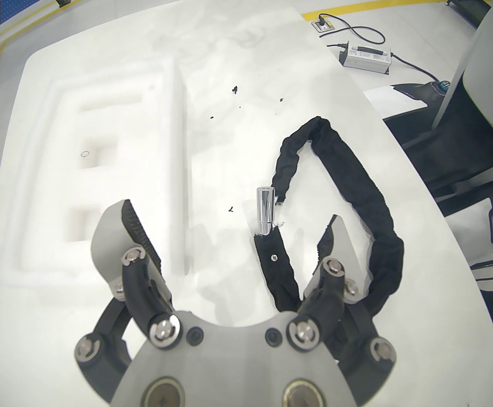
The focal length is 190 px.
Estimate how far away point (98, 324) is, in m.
0.074
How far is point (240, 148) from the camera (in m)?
0.252
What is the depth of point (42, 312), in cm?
19.6
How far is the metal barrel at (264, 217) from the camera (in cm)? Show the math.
Real span: about 5.1 cm
Edges: (264, 235), (266, 186)
Span in pixels = sqrt((266 - 264)^2 + (235 - 186)^2) = 49 px
Depth = focal length * real span / span in pixels = 190 * 5.1 / 49 = 19.8 cm
